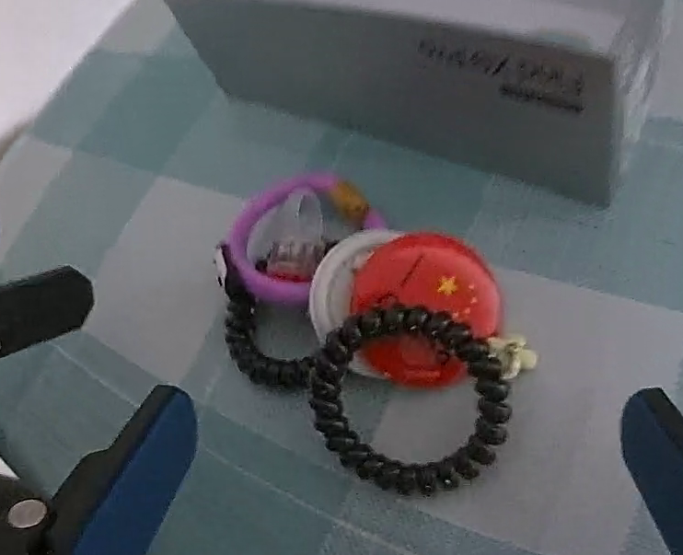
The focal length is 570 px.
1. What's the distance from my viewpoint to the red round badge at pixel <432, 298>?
around 15.0 cm
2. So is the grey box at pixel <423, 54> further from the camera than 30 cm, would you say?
no
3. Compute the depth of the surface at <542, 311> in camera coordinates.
around 15.3 cm
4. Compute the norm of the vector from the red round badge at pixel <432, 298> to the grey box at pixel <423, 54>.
around 6.8 cm
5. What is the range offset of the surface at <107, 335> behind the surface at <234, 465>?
around 4.2 cm
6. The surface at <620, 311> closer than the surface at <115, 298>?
yes
